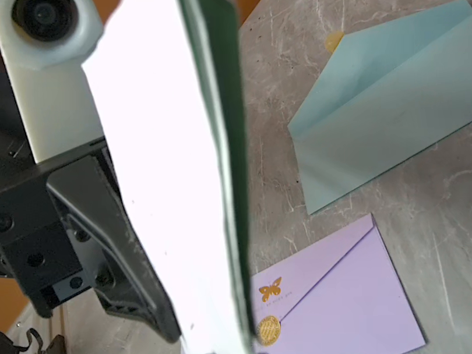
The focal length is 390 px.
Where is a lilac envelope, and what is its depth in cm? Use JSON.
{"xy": [338, 305], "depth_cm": 31.4}
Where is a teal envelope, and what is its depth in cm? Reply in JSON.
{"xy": [416, 75], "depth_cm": 39.8}
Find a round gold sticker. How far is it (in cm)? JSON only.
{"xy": [268, 327], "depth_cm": 34.5}
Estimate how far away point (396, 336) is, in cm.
27.5
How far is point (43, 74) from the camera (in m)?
0.158
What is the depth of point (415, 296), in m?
0.283
